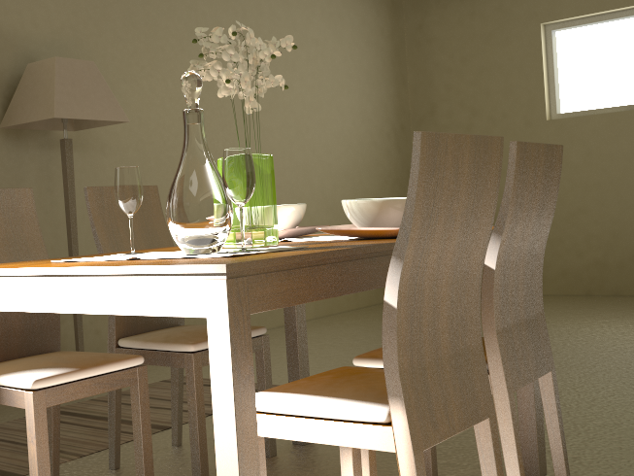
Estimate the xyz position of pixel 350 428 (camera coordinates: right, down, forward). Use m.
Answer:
(0.07, 0.39, 1.78)

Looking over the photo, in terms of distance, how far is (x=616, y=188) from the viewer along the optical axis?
23.5ft

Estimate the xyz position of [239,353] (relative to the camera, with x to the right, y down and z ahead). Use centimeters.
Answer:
(-15, 22, 162)

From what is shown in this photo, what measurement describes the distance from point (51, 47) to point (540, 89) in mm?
4274

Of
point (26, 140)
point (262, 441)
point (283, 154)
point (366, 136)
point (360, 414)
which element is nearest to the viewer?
point (360, 414)

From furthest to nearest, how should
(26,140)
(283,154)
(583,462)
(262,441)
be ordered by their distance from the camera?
(283,154), (26,140), (583,462), (262,441)

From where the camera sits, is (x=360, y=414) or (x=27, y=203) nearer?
(x=360, y=414)

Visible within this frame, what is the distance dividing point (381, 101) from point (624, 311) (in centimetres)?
292

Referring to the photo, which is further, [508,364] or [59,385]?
[59,385]

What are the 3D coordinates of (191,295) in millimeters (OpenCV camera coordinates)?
(-241, 111, 1664)

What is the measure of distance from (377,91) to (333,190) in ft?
3.88

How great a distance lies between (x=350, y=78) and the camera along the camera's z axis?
295 inches

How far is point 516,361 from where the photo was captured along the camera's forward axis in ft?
7.29

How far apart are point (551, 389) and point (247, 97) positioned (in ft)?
3.82

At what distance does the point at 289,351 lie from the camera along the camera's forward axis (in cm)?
327

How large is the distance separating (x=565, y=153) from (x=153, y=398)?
4.54m

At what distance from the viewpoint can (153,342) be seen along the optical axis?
9.61 feet

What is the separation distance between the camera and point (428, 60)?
813cm

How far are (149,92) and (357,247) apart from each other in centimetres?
403

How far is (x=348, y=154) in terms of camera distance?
293 inches

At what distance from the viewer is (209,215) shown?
1.94m

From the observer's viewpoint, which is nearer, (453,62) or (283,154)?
(283,154)

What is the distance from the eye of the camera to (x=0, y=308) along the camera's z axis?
6.75 ft
